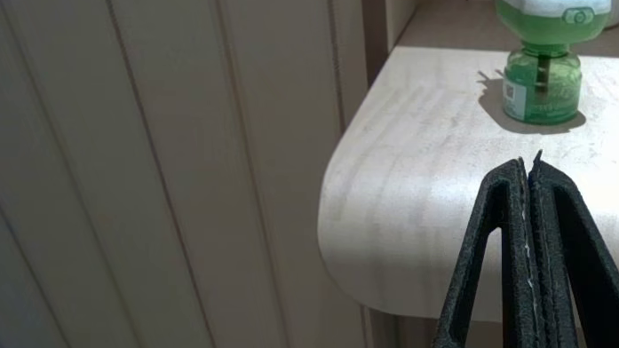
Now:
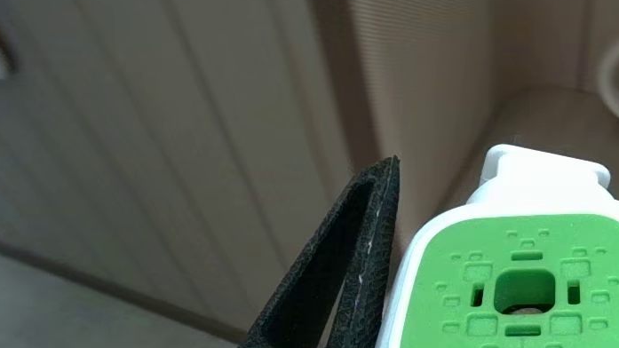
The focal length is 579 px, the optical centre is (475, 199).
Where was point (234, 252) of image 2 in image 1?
[134, 268]
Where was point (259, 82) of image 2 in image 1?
[191, 55]
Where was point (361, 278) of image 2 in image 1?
on the gripper
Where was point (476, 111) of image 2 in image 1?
out of view
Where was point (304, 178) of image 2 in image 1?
[224, 153]
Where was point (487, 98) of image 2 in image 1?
out of view
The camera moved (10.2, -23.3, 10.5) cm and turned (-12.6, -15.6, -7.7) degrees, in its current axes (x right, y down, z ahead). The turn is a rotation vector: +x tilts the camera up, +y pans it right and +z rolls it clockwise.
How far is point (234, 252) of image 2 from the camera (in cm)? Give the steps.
Match in image 1: (134, 268)
Lens distortion: small
With the camera's turn undone = (134, 268) rotated by (12.6, 15.6, 7.7) degrees = (323, 108)
Parallax in y = 108 - 252 = -144 px
Pixels from centre = 108 - 199 = -91 px
Depth = (focal length * move down - pixels from centre * move ahead) / parallax = (579 * (-23.3) - (-91) * 10.5) / (-144) = (-13490.7 - (-955.5)) / (-144) = -12535.2 / (-144) = 87.1 cm
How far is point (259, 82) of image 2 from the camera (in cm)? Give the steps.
Match in image 1: (191, 55)
Lens distortion: small
With the camera's turn undone = (191, 55) rotated by (12.6, 15.6, 7.7) degrees = (381, -98)
Parallax in y = -98 - 82 = -180 px
Pixels from centre = -98 - 199 = -297 px
Depth = (focal length * move down - pixels from centre * move ahead) / parallax = (579 * (-23.3) - (-297) * 10.5) / (-180) = (-13490.7 - (-3118.5)) / (-180) = -10372.2 / (-180) = 57.6 cm
